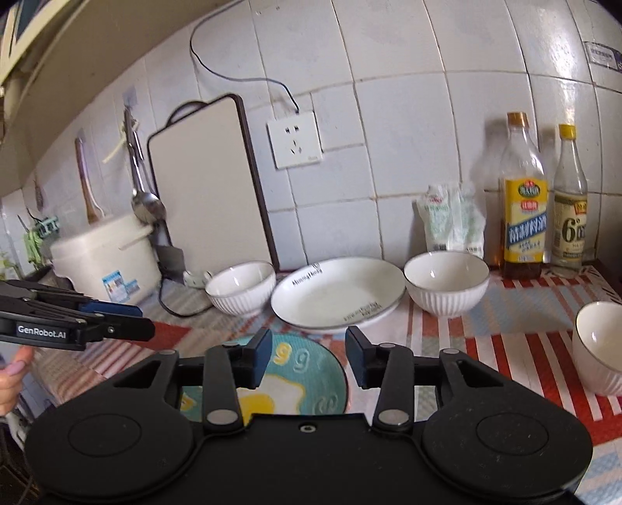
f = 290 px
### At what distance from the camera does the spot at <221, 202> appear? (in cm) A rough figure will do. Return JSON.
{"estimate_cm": 54}

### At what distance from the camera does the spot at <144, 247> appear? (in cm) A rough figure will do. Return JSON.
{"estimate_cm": 60}

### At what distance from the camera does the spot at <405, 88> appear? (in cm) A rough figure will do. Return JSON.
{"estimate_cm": 37}

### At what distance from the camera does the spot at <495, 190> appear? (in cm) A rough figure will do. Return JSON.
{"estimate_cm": 39}

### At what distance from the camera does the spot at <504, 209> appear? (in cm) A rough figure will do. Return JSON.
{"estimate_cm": 36}

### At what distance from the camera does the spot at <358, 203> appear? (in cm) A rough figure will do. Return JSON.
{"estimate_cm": 49}

